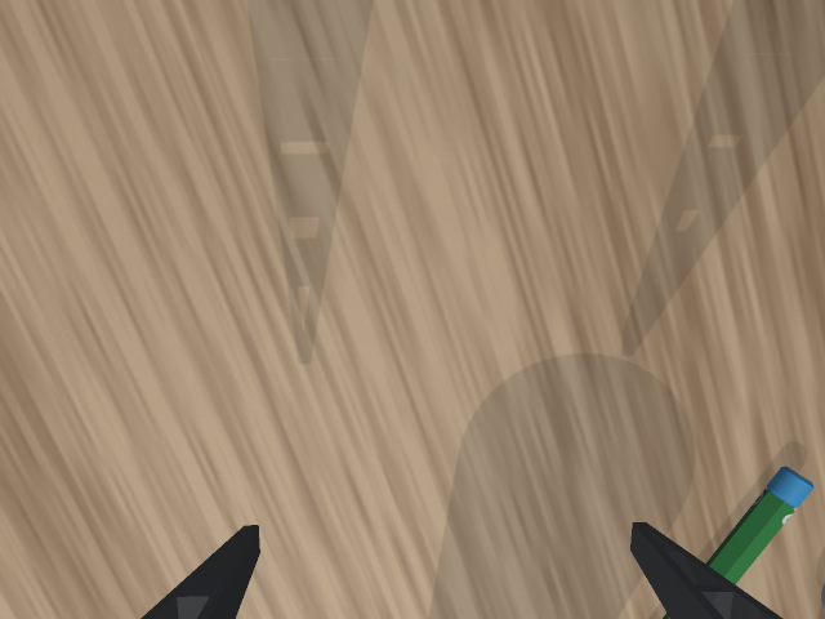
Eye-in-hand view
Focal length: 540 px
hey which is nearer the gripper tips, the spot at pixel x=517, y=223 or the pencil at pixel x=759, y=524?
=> Of the spot at pixel x=517, y=223 and the pencil at pixel x=759, y=524, the manipulator's fingertips sit nearer to the spot at pixel x=517, y=223.
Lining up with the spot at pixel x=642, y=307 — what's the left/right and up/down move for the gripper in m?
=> The sideways and vertical offset from the gripper's axis to the spot at pixel x=642, y=307 is 0.064 m to the right and 0.052 m up.
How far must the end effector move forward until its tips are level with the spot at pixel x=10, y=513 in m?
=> The forward distance from the fingertips along the tool axis to the spot at pixel x=10, y=513 is 0.038 m.
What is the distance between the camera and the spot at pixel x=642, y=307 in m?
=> The depth of the spot at pixel x=642, y=307 is 0.168 m.
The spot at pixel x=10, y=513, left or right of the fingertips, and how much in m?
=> The TCP must translate sideways to align with the spot at pixel x=10, y=513, by 0.139 m to the left.
